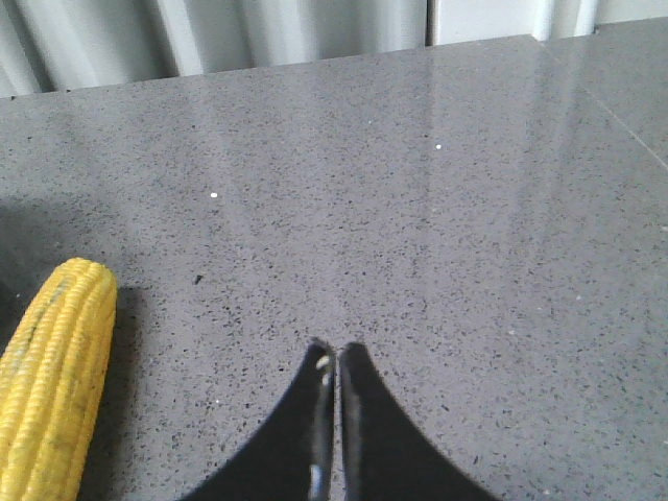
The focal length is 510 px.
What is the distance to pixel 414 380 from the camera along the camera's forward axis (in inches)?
10.61

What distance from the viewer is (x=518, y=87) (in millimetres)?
507

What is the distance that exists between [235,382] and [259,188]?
0.18 m

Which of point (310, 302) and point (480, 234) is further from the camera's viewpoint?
point (480, 234)

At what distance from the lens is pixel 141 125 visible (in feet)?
1.68

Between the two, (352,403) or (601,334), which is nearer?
(352,403)

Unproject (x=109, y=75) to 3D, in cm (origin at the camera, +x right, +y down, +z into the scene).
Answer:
(-26.5, -19.0, 59.7)

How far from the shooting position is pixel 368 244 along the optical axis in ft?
1.15

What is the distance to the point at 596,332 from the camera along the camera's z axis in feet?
0.93

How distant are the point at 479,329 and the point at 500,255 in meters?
0.06

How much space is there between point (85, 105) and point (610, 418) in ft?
1.82

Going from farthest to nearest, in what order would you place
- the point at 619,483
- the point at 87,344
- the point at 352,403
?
the point at 87,344
the point at 619,483
the point at 352,403

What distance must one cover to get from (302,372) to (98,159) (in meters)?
0.44

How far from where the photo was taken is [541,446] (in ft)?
0.78

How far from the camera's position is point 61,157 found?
1.567 feet

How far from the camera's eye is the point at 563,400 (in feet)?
0.83

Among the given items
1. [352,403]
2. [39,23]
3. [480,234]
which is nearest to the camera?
[352,403]

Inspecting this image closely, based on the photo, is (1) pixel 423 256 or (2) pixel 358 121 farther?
(2) pixel 358 121

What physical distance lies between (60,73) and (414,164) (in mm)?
439

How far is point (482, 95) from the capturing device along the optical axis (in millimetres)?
500

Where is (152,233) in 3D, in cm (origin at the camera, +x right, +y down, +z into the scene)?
(-13.8, -0.5, 38.2)

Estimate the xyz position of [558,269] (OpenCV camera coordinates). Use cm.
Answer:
(13.7, 1.9, 31.9)

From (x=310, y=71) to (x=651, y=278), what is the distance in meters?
0.41
